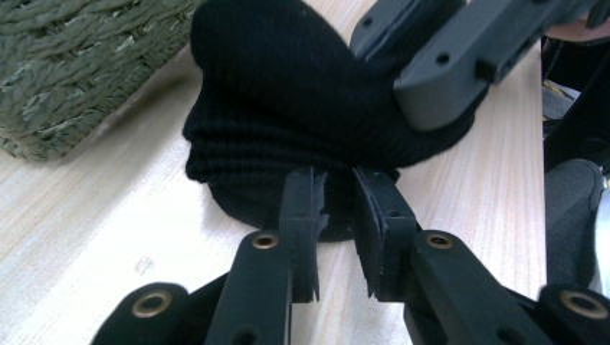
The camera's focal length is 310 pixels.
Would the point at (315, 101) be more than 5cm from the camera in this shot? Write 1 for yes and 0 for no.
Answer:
1
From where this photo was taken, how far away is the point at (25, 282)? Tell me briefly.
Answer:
The point at (25, 282) sits about 9.6cm away.
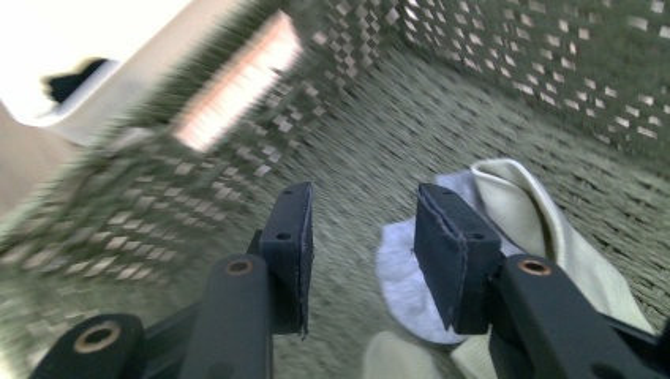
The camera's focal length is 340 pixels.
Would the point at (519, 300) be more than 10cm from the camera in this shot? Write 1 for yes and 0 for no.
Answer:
0
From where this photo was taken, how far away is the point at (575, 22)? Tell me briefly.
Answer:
The point at (575, 22) sits about 16.7cm away.
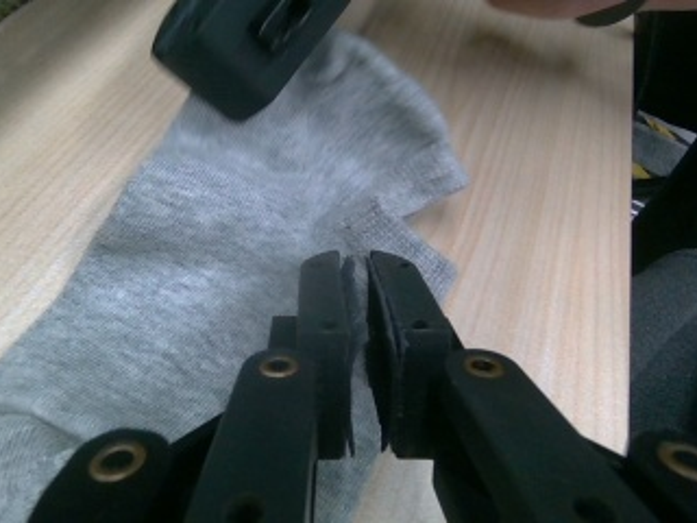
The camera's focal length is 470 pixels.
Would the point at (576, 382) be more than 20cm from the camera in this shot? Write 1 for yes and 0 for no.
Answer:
0
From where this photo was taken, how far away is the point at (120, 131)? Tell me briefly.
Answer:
The point at (120, 131) sits about 12.1cm away.
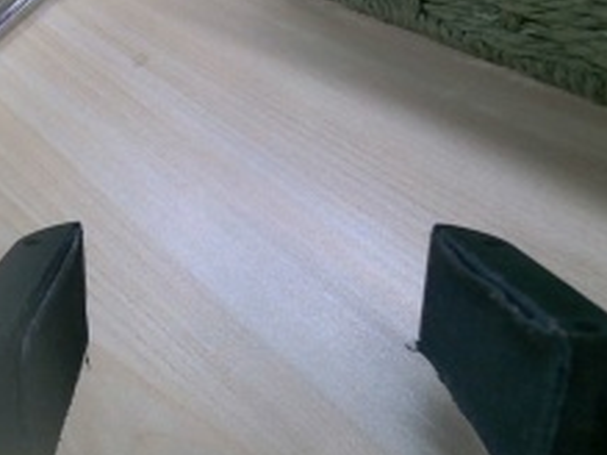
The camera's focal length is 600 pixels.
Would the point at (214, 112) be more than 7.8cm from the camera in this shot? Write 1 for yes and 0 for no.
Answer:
1
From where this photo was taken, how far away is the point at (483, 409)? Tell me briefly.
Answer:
The point at (483, 409) sits about 9.0cm away.
